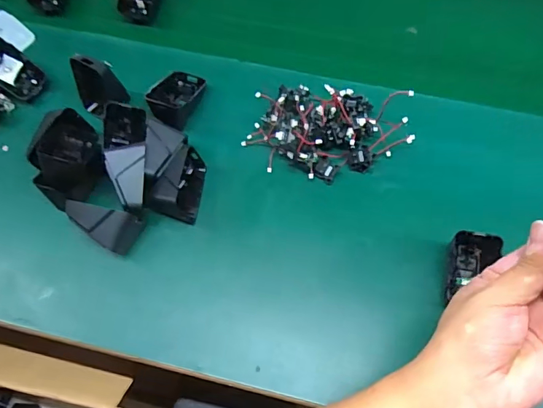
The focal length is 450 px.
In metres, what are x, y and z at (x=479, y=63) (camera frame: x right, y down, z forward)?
(0.246, -0.163, 0.546)

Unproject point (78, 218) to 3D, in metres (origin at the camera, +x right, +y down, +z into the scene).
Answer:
(-0.182, 0.015, 0.427)

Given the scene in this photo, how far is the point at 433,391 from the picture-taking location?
0.275 m

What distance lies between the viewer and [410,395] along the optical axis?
284 millimetres

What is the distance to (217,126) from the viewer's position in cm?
50.2

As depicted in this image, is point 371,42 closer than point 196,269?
No

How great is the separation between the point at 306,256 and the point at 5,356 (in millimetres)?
372

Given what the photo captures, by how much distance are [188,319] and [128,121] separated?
0.702 ft

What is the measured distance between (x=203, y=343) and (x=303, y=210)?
16.5 cm

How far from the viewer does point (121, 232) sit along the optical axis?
426mm

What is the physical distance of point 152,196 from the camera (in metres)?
0.434

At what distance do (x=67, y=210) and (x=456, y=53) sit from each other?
1.541 feet

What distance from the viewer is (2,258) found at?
454mm

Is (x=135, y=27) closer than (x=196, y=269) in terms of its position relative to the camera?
No

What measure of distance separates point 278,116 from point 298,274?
0.167m

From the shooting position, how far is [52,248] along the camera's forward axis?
0.436m

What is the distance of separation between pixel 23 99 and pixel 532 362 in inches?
21.46

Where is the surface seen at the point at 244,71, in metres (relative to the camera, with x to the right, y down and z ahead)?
(-0.030, -0.147, 0.527)

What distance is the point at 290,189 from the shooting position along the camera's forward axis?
468 millimetres

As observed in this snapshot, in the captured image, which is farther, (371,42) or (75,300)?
(371,42)

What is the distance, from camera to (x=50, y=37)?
1.811 ft
